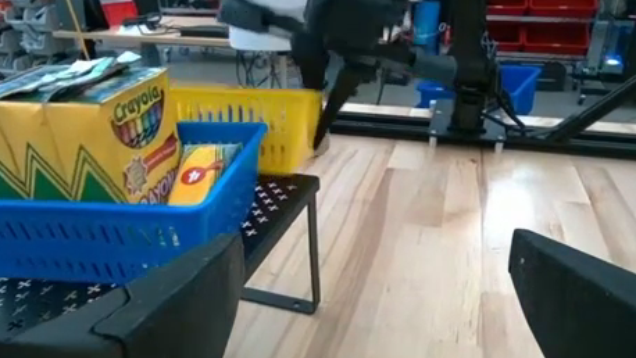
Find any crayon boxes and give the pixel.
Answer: (74, 118)
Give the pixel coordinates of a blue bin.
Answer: (88, 206)
